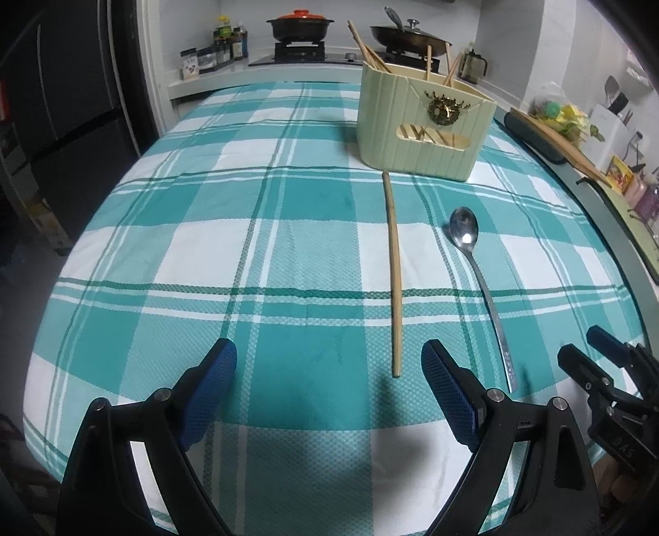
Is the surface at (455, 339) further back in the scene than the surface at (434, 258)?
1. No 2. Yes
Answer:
1
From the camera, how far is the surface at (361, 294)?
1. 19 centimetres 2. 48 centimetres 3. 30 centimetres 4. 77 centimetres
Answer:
1
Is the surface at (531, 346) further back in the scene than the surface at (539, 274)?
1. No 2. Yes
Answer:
1
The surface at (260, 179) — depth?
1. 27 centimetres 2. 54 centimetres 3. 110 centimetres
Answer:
1
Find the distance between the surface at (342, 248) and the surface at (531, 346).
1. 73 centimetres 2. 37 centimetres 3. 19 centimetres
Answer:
3
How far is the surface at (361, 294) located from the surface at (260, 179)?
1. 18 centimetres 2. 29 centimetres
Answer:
1
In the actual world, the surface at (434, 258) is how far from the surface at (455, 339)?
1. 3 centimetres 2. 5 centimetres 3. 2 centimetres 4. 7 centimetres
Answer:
4
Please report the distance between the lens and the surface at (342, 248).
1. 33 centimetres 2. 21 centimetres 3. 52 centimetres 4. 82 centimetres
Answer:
2
